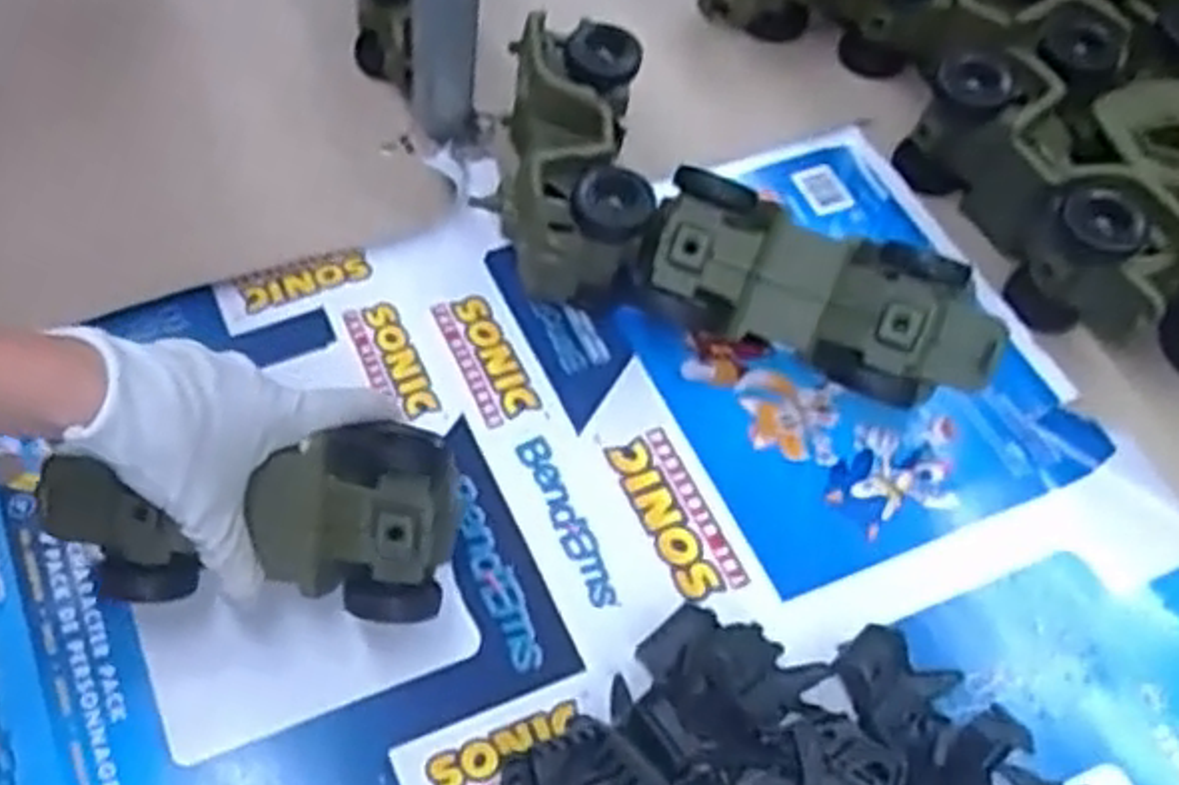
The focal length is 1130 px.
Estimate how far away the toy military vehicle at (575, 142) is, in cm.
66.2
